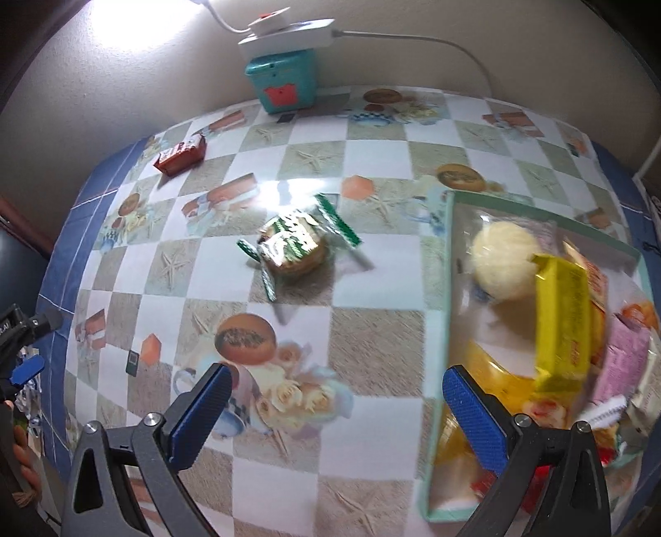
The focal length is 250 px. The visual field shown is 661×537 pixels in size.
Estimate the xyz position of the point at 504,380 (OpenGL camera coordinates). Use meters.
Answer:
(0.092, -0.048, -0.109)

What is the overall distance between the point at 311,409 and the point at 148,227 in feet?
0.89

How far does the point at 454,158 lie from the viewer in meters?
0.21

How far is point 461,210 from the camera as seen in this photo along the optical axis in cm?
16.4

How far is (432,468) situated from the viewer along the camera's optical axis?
0.11 meters

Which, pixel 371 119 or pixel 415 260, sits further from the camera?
pixel 371 119

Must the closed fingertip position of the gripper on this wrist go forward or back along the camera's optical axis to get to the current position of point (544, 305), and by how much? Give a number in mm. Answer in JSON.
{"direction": "back", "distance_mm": 20}

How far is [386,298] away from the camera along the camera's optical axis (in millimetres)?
176

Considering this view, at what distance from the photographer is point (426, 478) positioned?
0.11m

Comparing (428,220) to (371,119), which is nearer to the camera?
(428,220)

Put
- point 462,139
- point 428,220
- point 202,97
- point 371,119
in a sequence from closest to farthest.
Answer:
point 428,220
point 462,139
point 371,119
point 202,97

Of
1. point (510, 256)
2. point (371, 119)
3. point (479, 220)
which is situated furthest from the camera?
point (371, 119)

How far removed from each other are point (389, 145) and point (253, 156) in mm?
149

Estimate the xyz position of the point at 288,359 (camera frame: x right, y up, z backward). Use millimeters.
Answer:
(-32, -47, -170)

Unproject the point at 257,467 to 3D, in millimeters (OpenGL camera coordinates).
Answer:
(-55, -127, -145)

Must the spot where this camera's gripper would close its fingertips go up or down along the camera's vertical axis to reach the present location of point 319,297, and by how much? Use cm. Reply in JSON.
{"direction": "up", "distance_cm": 3.2}

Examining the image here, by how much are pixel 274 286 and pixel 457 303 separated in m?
0.14

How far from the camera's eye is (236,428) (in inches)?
6.15

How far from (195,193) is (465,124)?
1.090ft

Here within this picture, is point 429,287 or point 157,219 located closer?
point 429,287

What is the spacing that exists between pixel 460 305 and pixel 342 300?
8.4cm

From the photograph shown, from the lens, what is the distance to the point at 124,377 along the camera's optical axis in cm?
17.8

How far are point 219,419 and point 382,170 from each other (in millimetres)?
254

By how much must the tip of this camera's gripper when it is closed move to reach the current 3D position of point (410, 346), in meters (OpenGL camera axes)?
(0.050, -0.001, -0.034)

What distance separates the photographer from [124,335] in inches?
7.60

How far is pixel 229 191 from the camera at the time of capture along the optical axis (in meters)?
0.23

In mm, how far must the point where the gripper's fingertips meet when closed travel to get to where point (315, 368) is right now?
42
